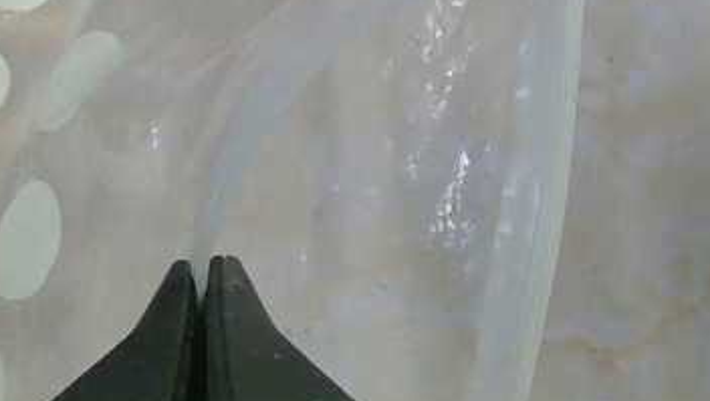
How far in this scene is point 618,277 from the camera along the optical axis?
0.299m

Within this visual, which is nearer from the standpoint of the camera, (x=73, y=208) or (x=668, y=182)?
(x=73, y=208)

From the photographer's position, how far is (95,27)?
290 mm

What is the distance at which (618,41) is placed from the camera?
311 millimetres

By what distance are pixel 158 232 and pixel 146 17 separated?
75 millimetres

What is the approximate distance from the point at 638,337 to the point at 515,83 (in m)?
0.090

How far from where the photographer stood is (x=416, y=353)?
288 millimetres

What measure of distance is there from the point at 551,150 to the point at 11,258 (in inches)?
7.15

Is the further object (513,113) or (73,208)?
(513,113)

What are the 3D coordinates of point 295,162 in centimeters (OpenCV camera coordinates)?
(-2.1, -1.3, 29.1)

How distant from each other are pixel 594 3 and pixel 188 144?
0.146 meters

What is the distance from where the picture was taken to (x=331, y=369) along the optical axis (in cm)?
28.3

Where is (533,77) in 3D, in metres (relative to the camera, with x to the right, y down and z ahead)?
(0.058, -0.041, 0.302)

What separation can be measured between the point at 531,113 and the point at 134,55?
13.4 centimetres

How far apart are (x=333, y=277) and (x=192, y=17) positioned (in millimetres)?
101

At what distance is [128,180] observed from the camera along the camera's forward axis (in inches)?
11.09

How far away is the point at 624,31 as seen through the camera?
31.2 centimetres

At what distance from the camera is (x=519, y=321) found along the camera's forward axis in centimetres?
29.3

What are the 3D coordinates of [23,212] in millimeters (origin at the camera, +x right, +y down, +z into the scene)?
(-110, 4, 277)

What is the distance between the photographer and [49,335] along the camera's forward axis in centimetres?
27.3
